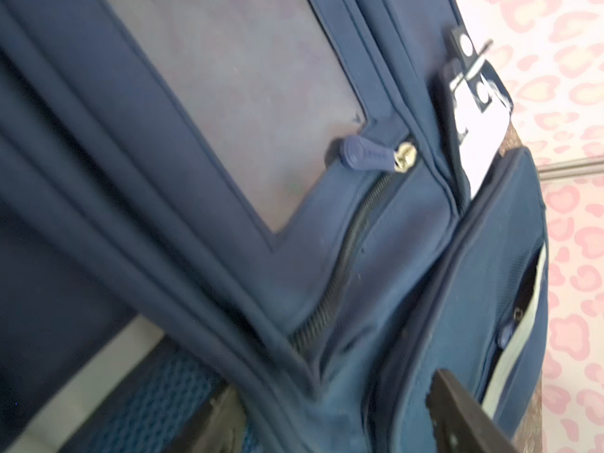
Input: camera to the spot at pixel (39, 87) distance pls
A. 7.1 cm
B. 2.8 cm
C. 4.5 cm
Output: A
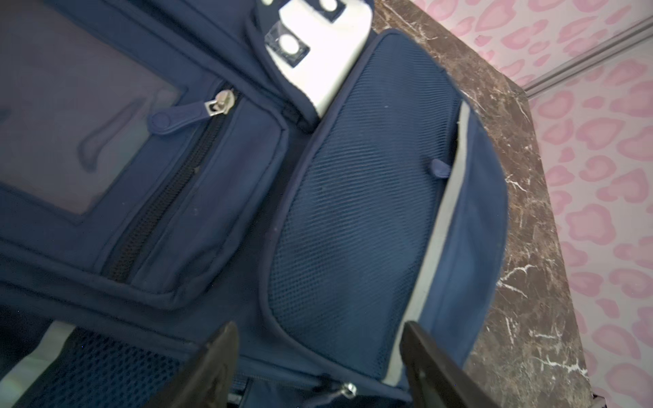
Input: camera to the spot at pixel (118, 351) distance pls
A. 45.4 cm
B. 12.4 cm
C. 23.7 cm
Output: B
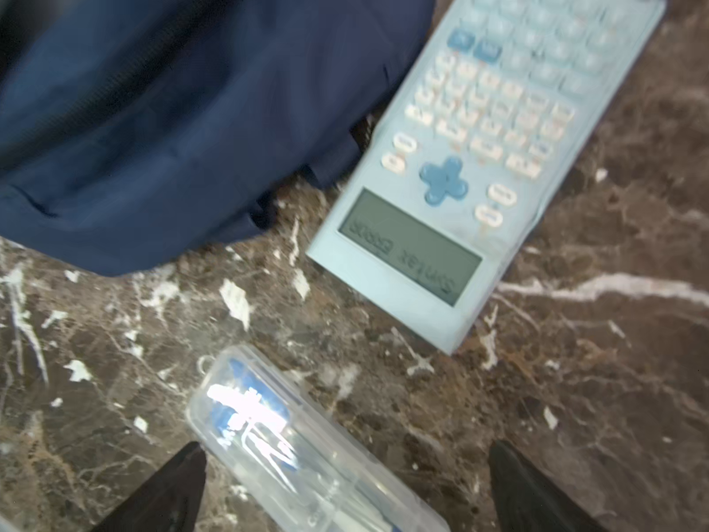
Input: camera to the spot at pixel (94, 183) distance pls
A. 5.2 cm
B. 10.7 cm
C. 46.3 cm
D. 22.3 cm
Output: B
